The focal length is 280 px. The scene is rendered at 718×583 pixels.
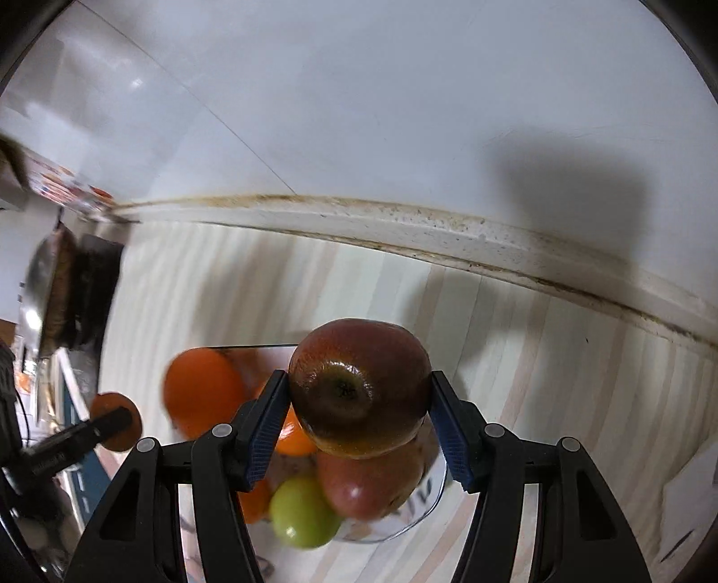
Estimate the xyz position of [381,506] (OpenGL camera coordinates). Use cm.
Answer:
(1.4, -10.9, -12.2)

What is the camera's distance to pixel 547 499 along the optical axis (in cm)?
5.0

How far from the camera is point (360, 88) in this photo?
0.278 feet

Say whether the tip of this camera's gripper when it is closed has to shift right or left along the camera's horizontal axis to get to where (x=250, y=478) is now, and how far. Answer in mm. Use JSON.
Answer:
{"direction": "left", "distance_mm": 32}

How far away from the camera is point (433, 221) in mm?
168

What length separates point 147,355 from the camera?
309 mm

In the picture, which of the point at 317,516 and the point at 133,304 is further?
the point at 133,304

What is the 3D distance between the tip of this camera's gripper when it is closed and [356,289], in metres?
0.106

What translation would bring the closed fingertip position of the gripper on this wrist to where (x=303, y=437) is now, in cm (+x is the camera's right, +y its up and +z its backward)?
(-3.4, -4.7, -3.0)

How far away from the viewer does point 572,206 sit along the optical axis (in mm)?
102

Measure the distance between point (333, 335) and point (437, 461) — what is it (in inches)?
4.57

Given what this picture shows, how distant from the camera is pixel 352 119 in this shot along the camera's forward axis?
105 millimetres

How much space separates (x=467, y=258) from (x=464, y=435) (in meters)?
0.147

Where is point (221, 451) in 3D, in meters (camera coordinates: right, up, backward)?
(-0.038, -0.042, -0.064)

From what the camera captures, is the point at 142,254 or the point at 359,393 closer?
the point at 359,393

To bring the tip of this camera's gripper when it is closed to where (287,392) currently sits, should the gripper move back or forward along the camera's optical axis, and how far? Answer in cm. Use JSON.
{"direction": "back", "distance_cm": 1.8}

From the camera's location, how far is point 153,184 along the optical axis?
241mm

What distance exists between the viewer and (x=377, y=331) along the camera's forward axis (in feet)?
0.351

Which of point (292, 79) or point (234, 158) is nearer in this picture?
point (292, 79)

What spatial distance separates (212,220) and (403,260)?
0.234 metres

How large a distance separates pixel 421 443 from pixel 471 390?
0.052 metres

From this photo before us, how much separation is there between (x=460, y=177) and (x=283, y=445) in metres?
0.191

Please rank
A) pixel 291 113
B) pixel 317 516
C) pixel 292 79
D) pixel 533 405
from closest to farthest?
pixel 292 79 → pixel 291 113 → pixel 317 516 → pixel 533 405

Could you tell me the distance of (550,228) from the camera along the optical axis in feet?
0.428

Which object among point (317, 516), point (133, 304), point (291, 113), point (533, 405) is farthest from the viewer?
point (133, 304)

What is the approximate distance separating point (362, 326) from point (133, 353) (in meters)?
0.419

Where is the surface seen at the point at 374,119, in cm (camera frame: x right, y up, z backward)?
(0.8, 8.1, -10.2)
